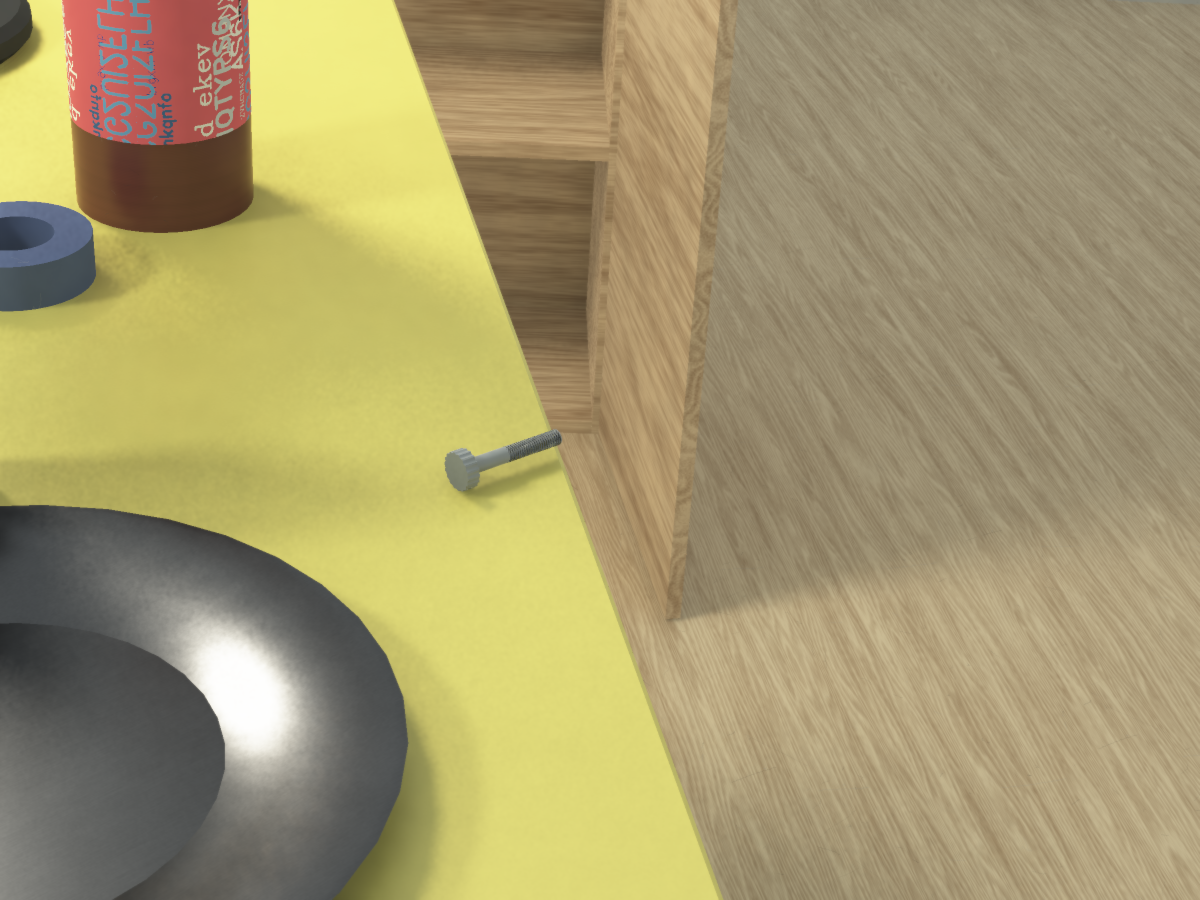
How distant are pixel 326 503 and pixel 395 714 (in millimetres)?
137

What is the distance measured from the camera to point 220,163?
0.892 metres

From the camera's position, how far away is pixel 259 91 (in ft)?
3.405

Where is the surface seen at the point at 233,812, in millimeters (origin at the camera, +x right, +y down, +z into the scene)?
(-99, 98, 573)

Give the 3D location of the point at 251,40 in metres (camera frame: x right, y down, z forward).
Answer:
(-0.181, -0.212, 1.098)

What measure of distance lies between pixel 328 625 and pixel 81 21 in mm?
340

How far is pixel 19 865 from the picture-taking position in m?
0.554

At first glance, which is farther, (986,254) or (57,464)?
(986,254)

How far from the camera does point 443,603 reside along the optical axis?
26.54 inches

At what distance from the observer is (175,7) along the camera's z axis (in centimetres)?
84.7

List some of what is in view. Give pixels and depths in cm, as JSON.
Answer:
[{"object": "bolt", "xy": [471, 466], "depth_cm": 72.5}]

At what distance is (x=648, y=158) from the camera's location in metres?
1.913

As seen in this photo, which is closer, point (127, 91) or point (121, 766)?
point (121, 766)

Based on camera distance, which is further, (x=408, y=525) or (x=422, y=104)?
(x=422, y=104)

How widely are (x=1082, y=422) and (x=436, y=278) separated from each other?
1.543m

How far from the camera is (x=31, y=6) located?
3.682ft

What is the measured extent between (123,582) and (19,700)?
57mm

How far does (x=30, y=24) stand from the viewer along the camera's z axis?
3.518ft
